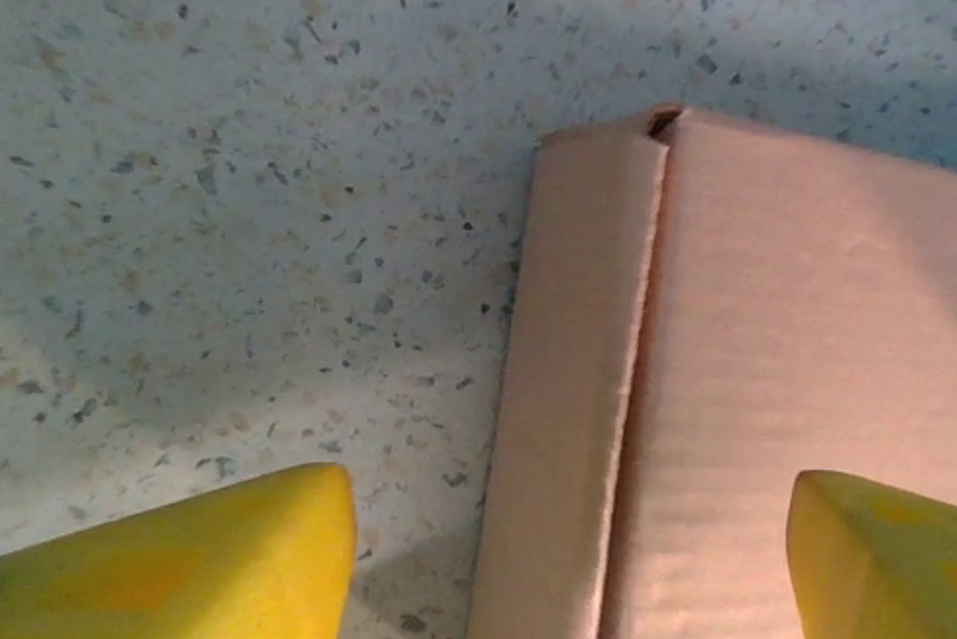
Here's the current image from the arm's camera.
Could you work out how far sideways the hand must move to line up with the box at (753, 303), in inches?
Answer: 1.1 to the right
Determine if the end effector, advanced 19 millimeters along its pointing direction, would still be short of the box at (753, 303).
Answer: Yes.
